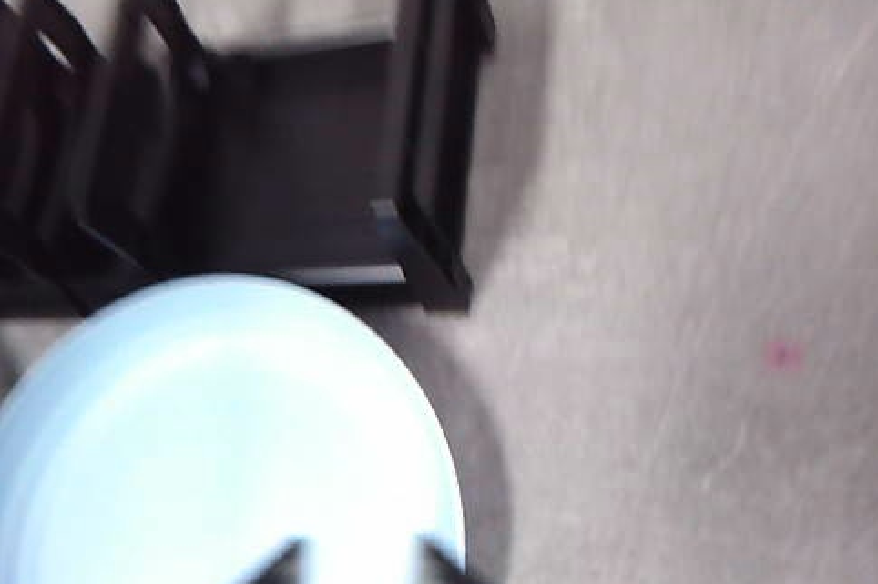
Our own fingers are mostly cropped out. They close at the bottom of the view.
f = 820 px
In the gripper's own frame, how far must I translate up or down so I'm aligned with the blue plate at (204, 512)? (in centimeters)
7.7 centimeters down.
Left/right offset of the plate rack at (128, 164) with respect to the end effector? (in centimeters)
8.4 centimeters left.
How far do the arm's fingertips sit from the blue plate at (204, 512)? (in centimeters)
About 18.1 centimeters.
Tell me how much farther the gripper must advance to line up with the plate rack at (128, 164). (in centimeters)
About 19.4 centimeters.
